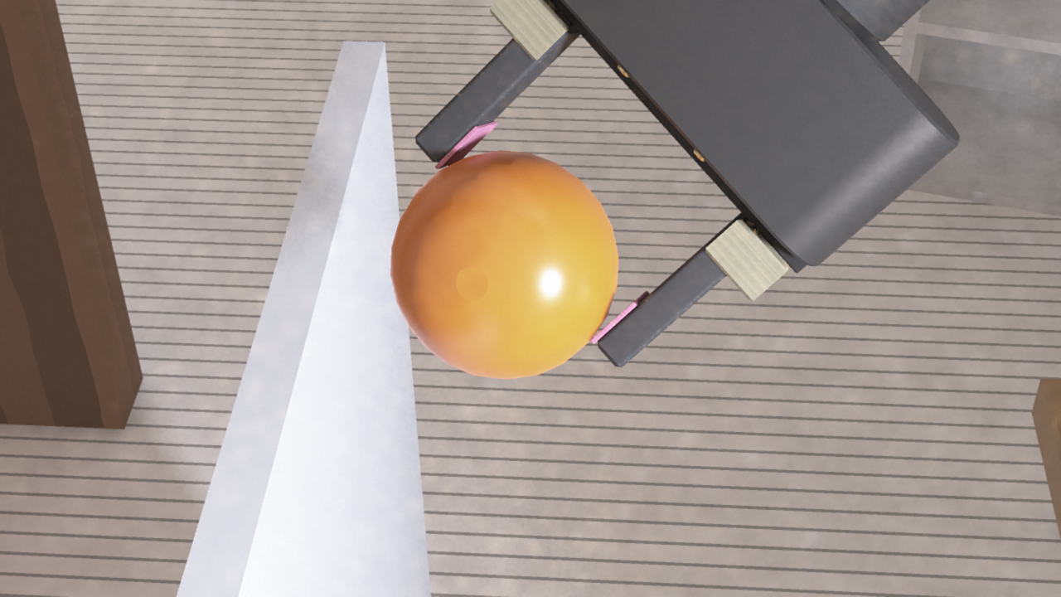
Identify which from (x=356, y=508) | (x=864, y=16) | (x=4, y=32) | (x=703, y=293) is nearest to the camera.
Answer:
(x=864, y=16)

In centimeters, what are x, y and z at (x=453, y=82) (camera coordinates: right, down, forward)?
(-10.5, -29.7, 222.2)

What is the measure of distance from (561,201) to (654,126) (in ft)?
5.455

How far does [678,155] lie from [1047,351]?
0.539 meters

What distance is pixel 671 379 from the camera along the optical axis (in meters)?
1.768

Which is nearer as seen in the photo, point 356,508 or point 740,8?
point 740,8

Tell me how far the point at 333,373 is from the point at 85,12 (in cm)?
185.3

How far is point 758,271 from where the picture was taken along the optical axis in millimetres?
488

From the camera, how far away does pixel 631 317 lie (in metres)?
0.504

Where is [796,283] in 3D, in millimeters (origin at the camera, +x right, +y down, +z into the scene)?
(311, -18, 1889)

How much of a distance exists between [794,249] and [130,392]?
1360 mm

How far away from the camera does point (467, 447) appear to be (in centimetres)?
169.4

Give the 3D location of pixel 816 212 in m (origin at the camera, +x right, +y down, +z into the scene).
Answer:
(0.083, -0.025, 0.470)

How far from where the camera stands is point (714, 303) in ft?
6.116

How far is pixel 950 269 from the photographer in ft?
6.250

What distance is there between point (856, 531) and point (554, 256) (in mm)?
1183

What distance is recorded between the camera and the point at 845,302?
1.862 m

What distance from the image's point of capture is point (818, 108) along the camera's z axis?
0.463m

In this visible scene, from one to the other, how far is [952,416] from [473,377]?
0.516 m

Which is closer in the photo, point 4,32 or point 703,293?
point 703,293

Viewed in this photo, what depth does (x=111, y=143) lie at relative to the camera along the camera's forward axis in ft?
6.962

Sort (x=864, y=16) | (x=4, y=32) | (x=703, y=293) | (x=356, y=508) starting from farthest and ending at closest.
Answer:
(x=4, y=32), (x=356, y=508), (x=703, y=293), (x=864, y=16)
